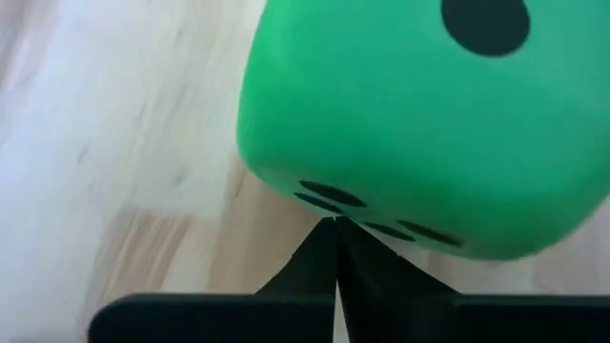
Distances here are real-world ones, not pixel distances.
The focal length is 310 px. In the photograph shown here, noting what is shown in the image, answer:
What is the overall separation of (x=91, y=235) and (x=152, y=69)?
0.238 feet

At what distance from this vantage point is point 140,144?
12.7 centimetres

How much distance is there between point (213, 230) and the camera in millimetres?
124

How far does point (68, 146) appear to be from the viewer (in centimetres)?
12.4

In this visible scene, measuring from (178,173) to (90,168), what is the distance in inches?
1.39

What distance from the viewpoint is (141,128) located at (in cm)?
12.8

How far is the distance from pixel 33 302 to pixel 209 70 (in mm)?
113

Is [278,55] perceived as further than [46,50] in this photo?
No

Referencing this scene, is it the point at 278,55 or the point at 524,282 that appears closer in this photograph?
the point at 278,55

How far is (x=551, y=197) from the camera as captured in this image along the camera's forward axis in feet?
0.175

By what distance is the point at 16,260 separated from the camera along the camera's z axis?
4.58 inches

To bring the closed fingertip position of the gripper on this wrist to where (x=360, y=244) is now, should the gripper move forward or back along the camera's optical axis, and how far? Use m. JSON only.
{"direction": "back", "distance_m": 0.027}

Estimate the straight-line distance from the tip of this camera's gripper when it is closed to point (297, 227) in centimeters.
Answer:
2.2

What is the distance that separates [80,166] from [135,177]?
0.023 m

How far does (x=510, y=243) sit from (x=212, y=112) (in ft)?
0.375

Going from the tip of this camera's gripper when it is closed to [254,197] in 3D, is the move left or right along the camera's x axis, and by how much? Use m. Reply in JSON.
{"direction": "left", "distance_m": 0.032}

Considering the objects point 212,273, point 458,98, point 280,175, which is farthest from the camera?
point 212,273

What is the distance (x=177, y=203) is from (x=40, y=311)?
63 millimetres

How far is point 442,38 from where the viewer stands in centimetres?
5.1

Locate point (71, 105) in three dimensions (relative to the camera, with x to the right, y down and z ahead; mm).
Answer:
(-98, -29, 127)

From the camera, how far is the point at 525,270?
131 millimetres

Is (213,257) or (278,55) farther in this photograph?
(213,257)

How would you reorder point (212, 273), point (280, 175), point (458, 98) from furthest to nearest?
1. point (212, 273)
2. point (280, 175)
3. point (458, 98)

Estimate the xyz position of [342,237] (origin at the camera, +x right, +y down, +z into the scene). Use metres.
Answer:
(0.010, 0.018, 0.089)

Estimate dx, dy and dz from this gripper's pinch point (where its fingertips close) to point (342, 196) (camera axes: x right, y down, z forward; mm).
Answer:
(-2, -14, -35)

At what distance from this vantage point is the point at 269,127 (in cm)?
6.2

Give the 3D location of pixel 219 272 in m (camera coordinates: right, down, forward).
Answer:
(-0.035, 0.039, 0.121)
